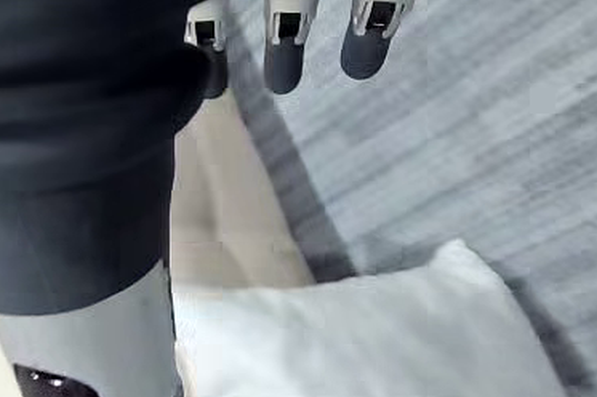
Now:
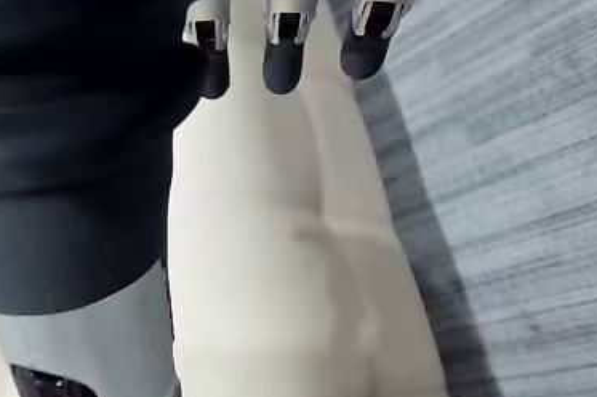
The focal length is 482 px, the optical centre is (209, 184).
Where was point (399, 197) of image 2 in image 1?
[294, 205]
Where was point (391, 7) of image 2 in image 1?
on the gripper
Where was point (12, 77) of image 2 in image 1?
on the gripper
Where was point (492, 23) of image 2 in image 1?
hidden
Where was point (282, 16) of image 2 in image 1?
on the gripper
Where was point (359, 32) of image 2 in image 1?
on the gripper
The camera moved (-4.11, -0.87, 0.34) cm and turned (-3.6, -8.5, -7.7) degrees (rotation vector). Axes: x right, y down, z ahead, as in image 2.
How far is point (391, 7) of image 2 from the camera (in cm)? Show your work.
Match in image 1: it moves with the camera, so can't triangulate
Depth by eye ≈ 14.5 cm
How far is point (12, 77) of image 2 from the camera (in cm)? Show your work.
Match in image 1: it moves with the camera, so can't triangulate
Depth by eye ≈ 5.2 cm
